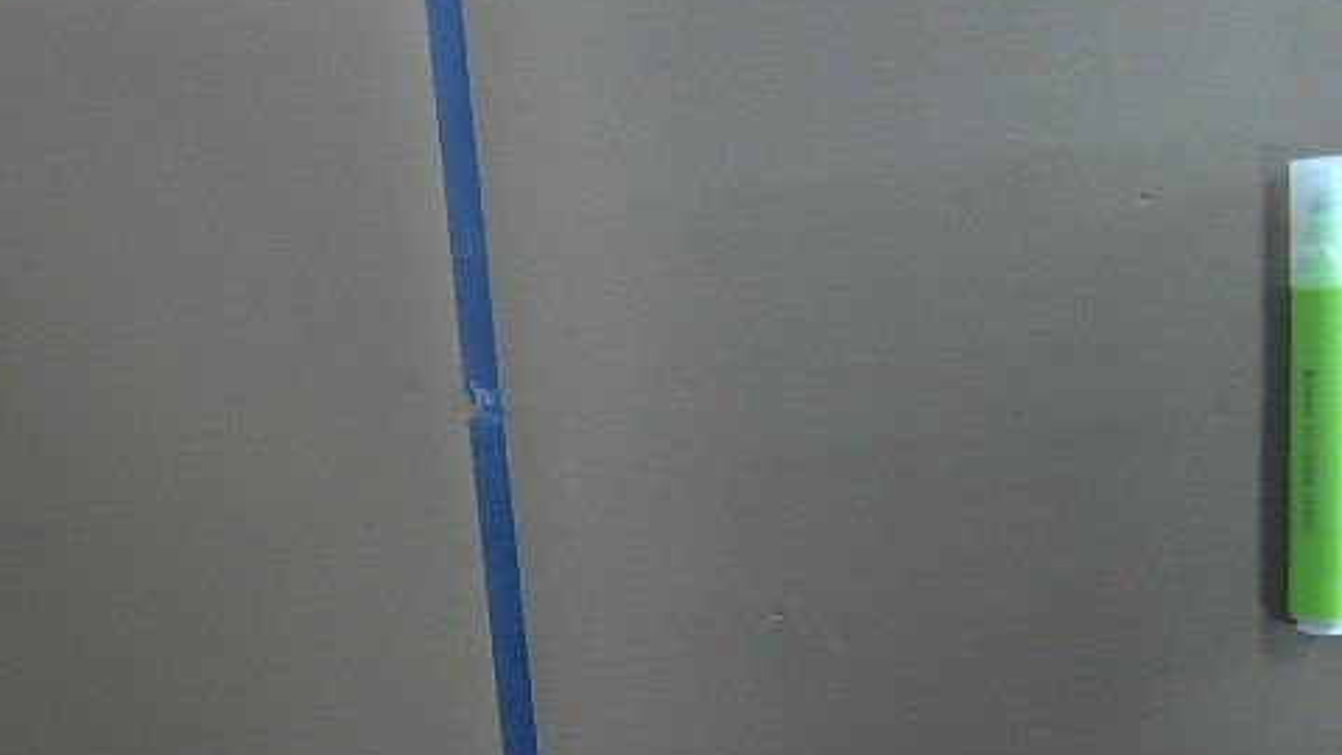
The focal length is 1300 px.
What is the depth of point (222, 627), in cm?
37.2
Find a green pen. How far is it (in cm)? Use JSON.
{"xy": [1321, 395], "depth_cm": 36.6}
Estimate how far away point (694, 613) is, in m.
0.373
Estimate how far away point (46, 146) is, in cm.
36.4
